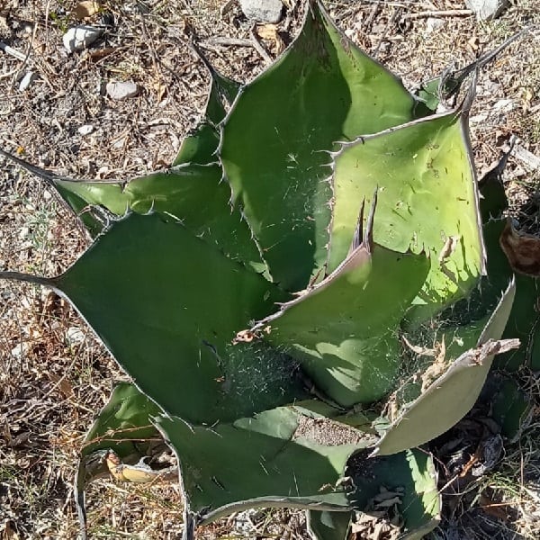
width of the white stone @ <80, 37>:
3 centimeters
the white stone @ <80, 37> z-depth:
169 centimeters
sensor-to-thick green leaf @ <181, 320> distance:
108 centimeters
